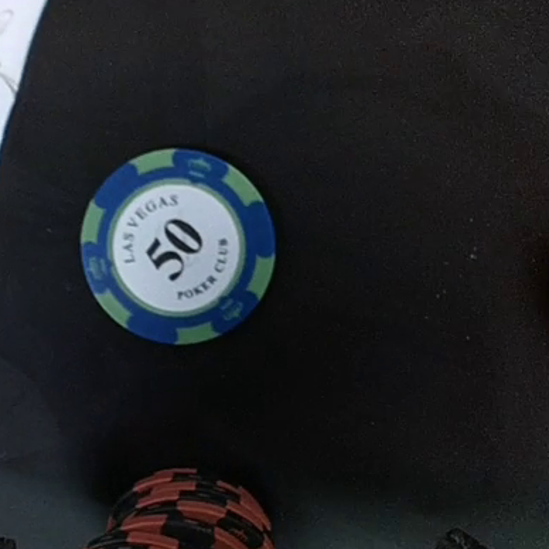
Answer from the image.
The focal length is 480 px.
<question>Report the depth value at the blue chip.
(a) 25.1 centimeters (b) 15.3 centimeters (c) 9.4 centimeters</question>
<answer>(c) 9.4 centimeters</answer>
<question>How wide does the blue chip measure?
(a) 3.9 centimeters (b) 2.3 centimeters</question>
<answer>(a) 3.9 centimeters</answer>
